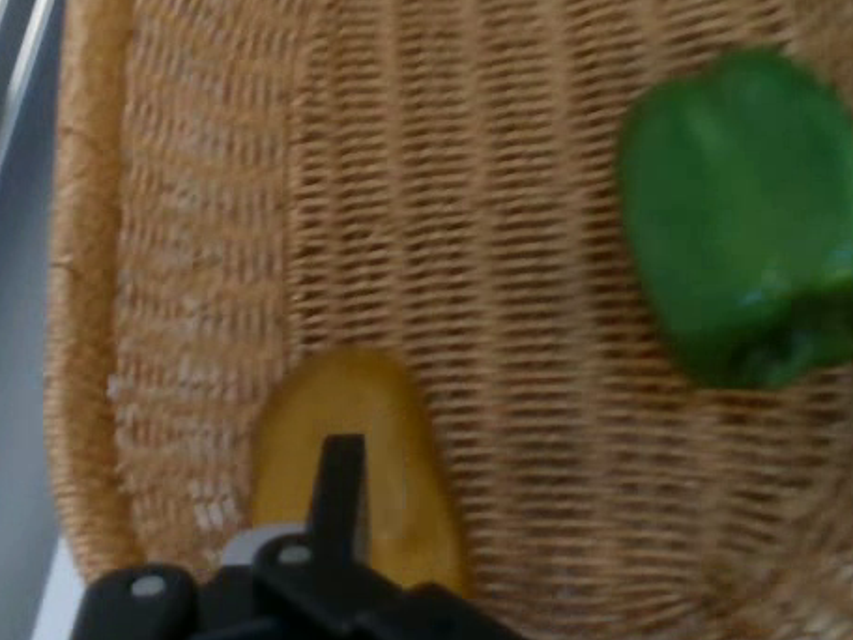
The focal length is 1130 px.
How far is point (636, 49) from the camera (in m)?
0.370
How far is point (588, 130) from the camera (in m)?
0.367
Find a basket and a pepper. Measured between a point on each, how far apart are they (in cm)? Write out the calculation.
Basket: pixel (361, 43), depth ≈ 40.4 cm
Pepper: pixel (773, 242), depth ≈ 27.2 cm
Difference in the image plane ≈ 12.7 cm
Depth difference = 40.4 − 27.2 = 13.2 cm
Total distance = √(difference in the image plane² + depth difference²) = √(12.7² + 13.2²) = 18.3 cm
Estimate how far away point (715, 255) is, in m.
0.279
